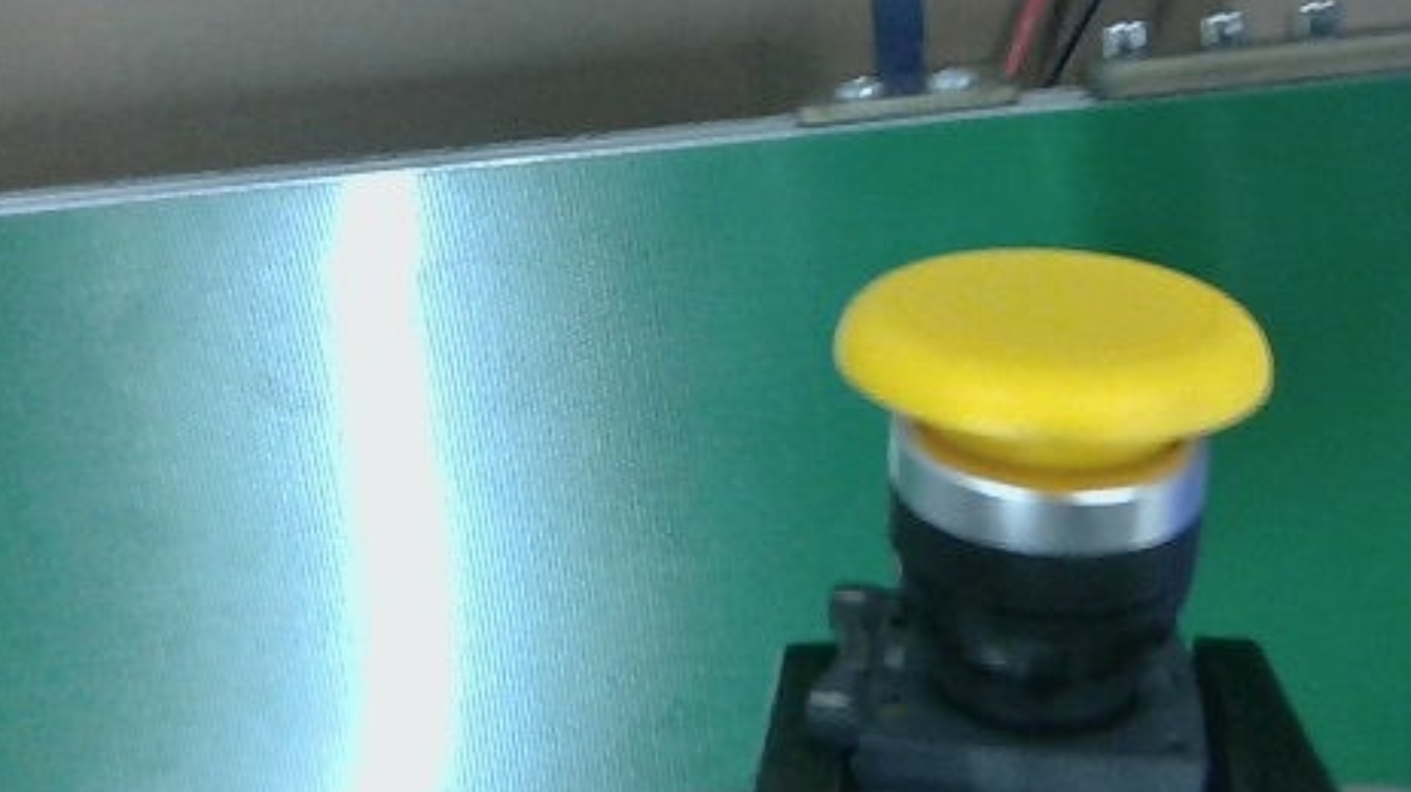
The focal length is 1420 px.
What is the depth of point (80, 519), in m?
0.23
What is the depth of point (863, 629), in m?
0.15
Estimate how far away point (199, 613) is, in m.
0.23
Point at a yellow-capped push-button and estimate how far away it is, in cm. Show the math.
Location: (1052, 370)
Endpoints: (842, 370), (1269, 370)
Apparent size = 1269 − 842 = 427 px
True size ≈ 4.3 cm
Distance = focal length × true size ÷ apparent size = 1420 × 4.3 ÷ 427 = 14.3 cm
